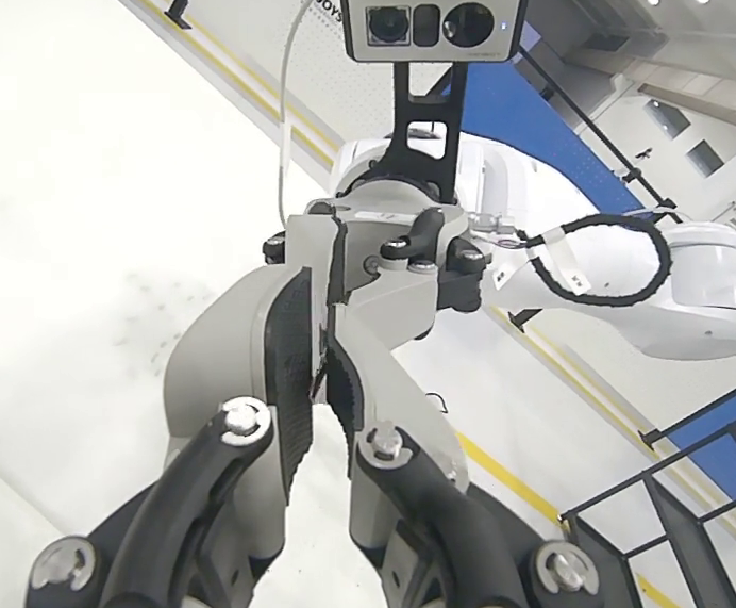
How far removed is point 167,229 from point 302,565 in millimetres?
278

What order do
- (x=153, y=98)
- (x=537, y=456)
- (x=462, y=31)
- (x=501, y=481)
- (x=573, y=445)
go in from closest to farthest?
(x=462, y=31) < (x=153, y=98) < (x=501, y=481) < (x=537, y=456) < (x=573, y=445)

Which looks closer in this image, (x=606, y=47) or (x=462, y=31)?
(x=462, y=31)

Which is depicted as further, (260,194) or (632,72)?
(632,72)

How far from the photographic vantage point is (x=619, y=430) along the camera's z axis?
12.229ft

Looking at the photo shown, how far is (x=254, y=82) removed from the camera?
292.2cm

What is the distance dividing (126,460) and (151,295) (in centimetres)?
13.0

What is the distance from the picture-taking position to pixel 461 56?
0.651ft

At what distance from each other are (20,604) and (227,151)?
507mm

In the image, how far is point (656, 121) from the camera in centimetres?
636.7

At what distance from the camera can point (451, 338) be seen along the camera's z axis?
276.3cm

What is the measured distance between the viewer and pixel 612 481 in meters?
2.935

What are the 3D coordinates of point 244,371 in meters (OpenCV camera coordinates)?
(-0.023, 0.012, 0.092)

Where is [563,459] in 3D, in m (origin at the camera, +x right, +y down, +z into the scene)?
(1.004, 0.801, 2.675)

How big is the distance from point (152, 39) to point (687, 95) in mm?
7091

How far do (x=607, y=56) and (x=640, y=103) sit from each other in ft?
2.875

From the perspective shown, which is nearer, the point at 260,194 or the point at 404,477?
the point at 404,477

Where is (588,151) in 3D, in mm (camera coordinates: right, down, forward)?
(1221, -843, 2922)

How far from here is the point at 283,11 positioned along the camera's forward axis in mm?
2722

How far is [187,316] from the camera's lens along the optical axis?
36.4 cm

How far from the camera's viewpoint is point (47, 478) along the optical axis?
0.730 ft

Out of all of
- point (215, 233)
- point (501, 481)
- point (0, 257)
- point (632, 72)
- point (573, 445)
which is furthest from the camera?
point (632, 72)
